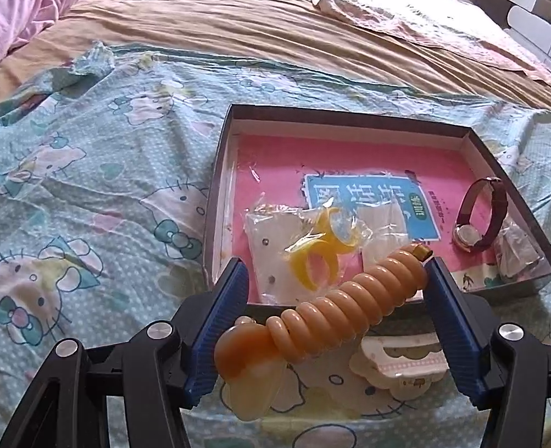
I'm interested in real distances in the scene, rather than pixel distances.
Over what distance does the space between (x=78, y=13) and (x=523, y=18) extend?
245.0cm

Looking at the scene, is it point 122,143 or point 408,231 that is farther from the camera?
point 122,143

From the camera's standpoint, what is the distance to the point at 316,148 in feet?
1.19

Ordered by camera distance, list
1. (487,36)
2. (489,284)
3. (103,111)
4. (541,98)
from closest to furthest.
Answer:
(489,284) < (103,111) < (541,98) < (487,36)

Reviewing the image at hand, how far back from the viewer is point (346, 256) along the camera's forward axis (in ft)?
0.90

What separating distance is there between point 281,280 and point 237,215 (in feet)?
0.28

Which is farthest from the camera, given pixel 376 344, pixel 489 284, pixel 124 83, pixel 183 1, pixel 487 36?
pixel 487 36

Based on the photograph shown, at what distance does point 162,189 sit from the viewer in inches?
11.93

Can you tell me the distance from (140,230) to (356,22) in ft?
2.34

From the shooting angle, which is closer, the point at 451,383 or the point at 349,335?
the point at 349,335

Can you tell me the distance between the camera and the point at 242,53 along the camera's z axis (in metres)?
0.53

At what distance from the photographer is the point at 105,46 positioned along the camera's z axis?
52.2 cm

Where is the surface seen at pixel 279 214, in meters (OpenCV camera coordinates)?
(0.003, -0.007, 0.254)

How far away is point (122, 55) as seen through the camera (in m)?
0.49

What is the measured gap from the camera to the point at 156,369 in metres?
0.07

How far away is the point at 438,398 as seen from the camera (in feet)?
0.65

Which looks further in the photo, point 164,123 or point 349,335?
point 164,123

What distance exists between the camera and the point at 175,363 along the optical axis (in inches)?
3.04

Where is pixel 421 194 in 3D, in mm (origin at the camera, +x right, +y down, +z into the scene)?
(150, -28, 326)

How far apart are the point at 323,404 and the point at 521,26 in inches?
97.84

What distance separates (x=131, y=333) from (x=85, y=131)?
272 millimetres

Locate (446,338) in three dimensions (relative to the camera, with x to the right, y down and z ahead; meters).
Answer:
(0.049, 0.035, 0.087)

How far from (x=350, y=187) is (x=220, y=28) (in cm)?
48.8
